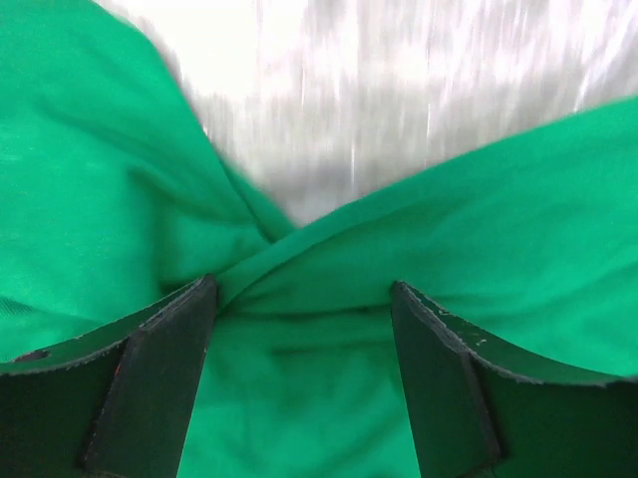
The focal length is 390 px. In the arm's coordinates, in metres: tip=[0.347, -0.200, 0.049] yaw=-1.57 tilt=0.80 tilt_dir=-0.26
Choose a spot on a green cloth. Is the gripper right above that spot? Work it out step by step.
Green cloth: at (123, 208)
Spot straight below the gripper: (293, 278)
Offset right in the picture ≈ -0.068 m
Offset up in the picture ≈ 0.030 m
Picture right, in the arm's axes = (cos(yaw), sin(yaw)) = (cos(-1.57), sin(-1.57)) = (0.001, -1.000)
Picture up, in the arm's axes = (-sin(yaw), cos(yaw)) = (1.000, 0.001)
Move = offset right * picture right + offset up * picture up = -0.068 * (0.001, -1.000) + 0.030 * (1.000, 0.001) = (0.030, 0.068) m
Target = tip + move = (0.347, -0.200) + (0.030, 0.068) = (0.377, -0.132) m
Distance to move = sqrt(0.030^2 + 0.068^2) = 0.074 m
Lined up (within 0.02 m)? 0.074 >= 0.02, so no
